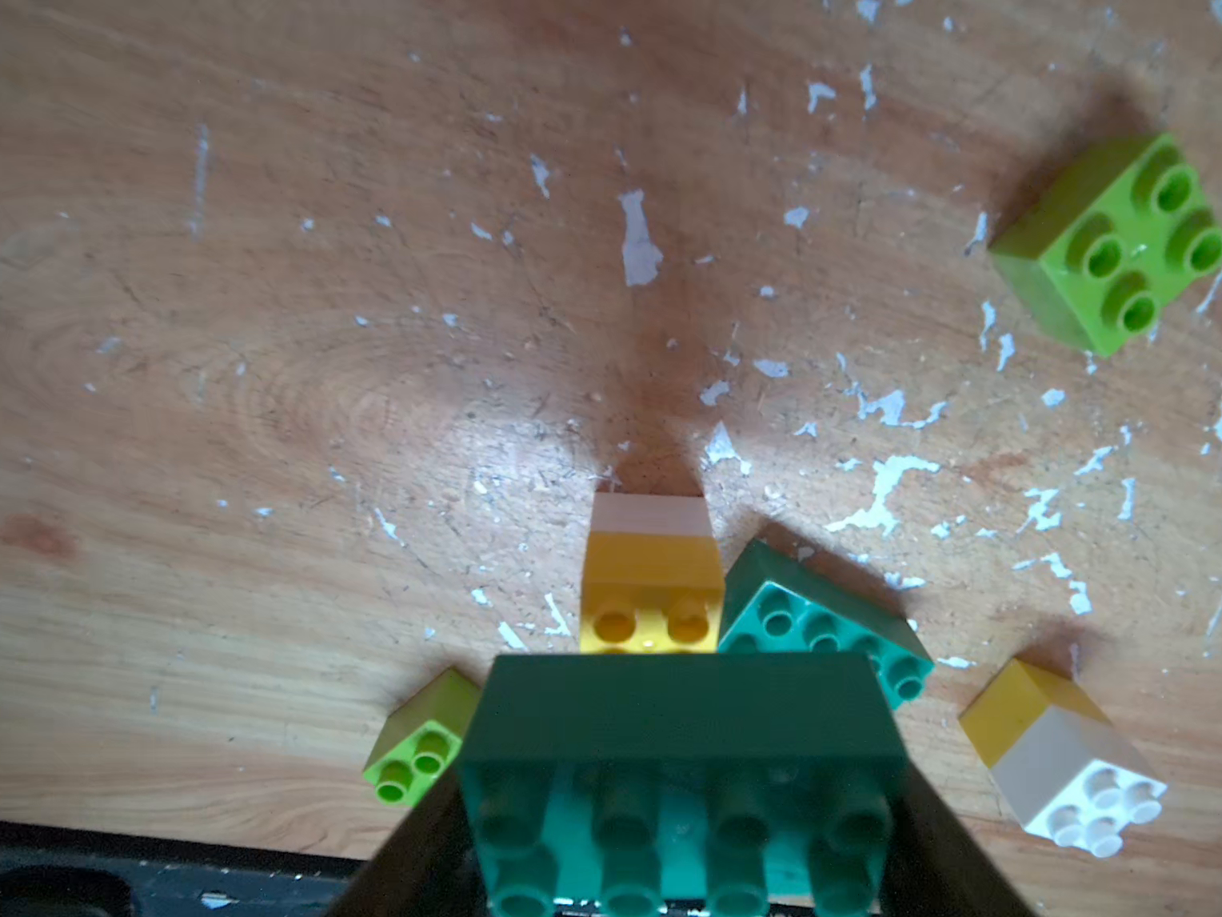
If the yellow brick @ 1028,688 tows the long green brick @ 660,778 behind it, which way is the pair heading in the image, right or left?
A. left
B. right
B
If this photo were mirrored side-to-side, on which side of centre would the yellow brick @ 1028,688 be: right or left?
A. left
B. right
A
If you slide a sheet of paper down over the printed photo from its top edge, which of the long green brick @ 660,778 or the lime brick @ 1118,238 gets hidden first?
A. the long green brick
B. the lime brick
B
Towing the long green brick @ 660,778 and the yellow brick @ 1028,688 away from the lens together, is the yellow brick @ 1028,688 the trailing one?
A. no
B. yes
A
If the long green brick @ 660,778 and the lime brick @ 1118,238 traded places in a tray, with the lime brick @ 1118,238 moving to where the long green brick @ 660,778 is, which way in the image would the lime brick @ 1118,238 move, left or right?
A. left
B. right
A
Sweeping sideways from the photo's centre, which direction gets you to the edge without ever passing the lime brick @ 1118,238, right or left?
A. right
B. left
B
